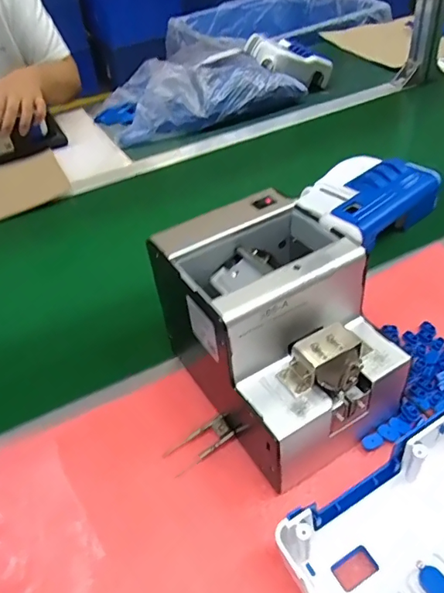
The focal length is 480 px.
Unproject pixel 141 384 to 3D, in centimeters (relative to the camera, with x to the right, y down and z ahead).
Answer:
(-7.4, 8.1, 43.9)

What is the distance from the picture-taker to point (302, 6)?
5.470ft

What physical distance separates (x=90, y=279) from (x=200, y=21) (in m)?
1.16

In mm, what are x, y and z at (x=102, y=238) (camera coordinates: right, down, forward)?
(-196, -96, 781)

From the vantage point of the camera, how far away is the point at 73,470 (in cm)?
37.3

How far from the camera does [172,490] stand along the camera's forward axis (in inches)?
14.40

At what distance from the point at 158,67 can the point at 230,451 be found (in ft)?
2.52

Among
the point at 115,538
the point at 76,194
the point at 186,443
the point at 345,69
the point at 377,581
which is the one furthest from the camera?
the point at 345,69

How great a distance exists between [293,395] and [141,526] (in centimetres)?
14.6

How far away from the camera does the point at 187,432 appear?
40.3cm

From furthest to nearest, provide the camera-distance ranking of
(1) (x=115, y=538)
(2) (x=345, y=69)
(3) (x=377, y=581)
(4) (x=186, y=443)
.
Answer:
(2) (x=345, y=69) → (4) (x=186, y=443) → (1) (x=115, y=538) → (3) (x=377, y=581)

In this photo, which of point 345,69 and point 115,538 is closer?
point 115,538

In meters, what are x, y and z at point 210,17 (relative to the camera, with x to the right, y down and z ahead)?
(-0.039, -0.910, 1.553)

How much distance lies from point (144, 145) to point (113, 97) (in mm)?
192

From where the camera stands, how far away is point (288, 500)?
1.167ft

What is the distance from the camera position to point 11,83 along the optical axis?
0.88 metres

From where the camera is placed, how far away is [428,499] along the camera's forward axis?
0.33 meters

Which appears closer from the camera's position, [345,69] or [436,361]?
[436,361]

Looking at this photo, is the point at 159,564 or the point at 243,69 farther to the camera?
the point at 243,69

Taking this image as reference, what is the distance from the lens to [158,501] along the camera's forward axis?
36.0 cm

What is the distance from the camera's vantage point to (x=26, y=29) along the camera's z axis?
1.05 metres

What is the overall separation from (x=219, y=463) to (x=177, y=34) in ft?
4.71

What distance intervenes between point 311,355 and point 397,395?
0.11m
